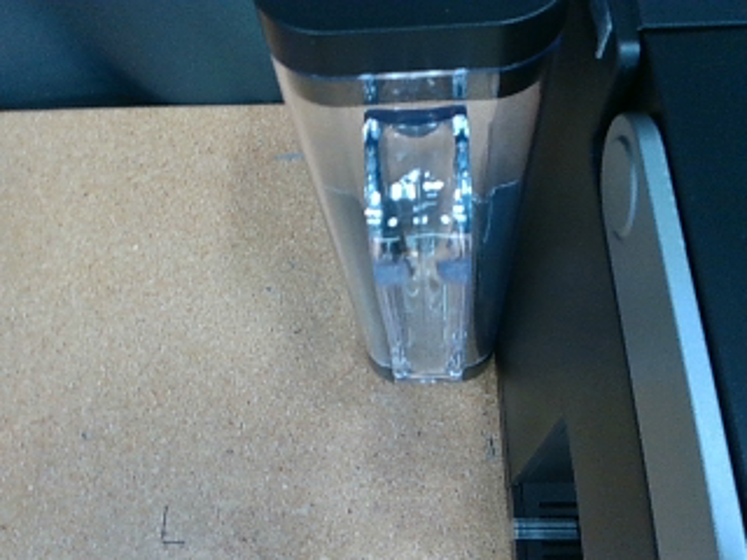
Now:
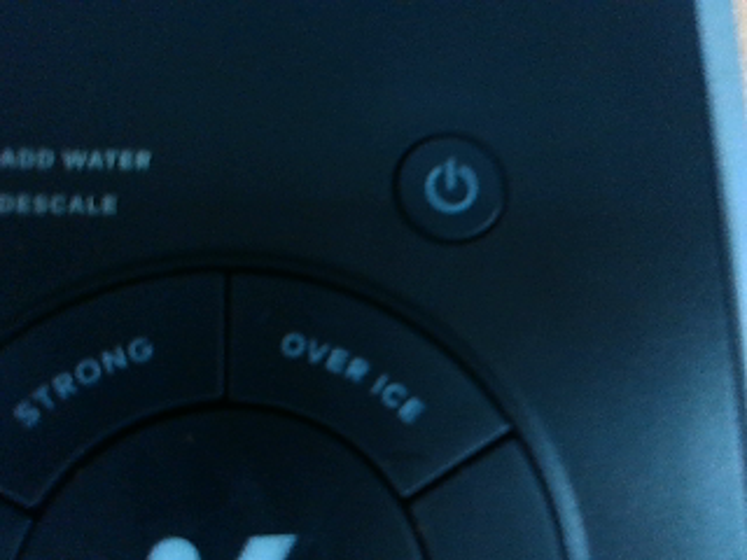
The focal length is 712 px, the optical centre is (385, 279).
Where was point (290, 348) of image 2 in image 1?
out of view
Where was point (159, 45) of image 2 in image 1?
out of view
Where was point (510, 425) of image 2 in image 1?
out of view
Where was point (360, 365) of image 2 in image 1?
out of view
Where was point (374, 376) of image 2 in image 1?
out of view
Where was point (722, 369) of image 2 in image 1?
out of view
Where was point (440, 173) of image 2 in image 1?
out of view
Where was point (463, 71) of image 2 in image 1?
out of view
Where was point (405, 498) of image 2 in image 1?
out of view
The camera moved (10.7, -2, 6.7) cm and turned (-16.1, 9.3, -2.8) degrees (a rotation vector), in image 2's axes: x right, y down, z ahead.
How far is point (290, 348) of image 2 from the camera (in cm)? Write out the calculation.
Same point in image 1: out of view, so can't triangulate
Depth by eye: about 7.1 cm
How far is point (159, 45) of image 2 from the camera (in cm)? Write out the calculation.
Same point in image 1: out of view, so can't triangulate
Depth by eye: about 7.6 cm
